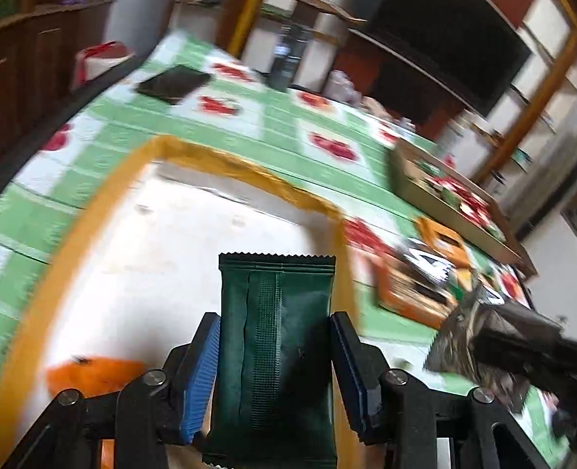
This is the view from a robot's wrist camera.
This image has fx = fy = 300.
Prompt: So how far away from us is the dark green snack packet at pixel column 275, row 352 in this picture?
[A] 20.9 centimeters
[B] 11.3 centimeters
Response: B

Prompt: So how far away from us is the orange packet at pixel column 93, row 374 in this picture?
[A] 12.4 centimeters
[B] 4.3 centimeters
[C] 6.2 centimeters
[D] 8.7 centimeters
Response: A

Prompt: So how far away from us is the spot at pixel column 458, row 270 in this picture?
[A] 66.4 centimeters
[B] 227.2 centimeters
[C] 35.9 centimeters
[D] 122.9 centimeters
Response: C

